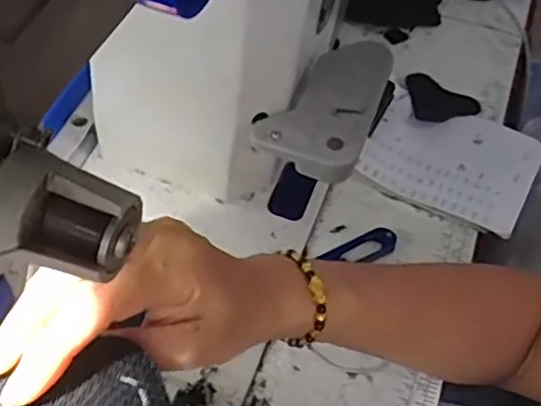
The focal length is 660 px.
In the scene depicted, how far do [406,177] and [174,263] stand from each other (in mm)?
285

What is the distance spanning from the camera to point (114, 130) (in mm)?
461

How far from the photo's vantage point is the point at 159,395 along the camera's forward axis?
245 mm

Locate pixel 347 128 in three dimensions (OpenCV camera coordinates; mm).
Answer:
(49, -47, 416)

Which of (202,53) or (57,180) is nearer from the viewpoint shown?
(57,180)

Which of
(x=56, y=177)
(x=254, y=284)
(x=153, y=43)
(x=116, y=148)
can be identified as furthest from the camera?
(x=116, y=148)

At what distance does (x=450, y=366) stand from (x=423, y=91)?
0.829 feet

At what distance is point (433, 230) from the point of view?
1.583ft

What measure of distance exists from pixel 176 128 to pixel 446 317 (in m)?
0.209

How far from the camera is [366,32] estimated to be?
59.6cm

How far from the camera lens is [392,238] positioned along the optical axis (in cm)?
46.4

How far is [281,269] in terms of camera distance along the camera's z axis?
1.049ft

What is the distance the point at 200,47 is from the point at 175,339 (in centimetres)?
18.5

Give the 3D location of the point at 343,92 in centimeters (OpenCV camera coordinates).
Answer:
(4.8, -7.2, 42.9)

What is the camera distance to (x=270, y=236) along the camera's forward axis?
480mm

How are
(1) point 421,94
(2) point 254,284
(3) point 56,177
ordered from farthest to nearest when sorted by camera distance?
1. (1) point 421,94
2. (2) point 254,284
3. (3) point 56,177

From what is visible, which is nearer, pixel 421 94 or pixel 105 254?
pixel 105 254

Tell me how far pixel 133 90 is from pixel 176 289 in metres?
0.200

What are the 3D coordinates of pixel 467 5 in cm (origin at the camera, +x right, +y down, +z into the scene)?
(18.0, -18.0, 60.0)

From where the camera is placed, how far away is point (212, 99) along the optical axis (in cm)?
41.3

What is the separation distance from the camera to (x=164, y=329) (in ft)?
0.850

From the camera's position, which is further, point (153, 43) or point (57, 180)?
point (153, 43)

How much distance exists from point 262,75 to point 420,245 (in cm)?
17.5
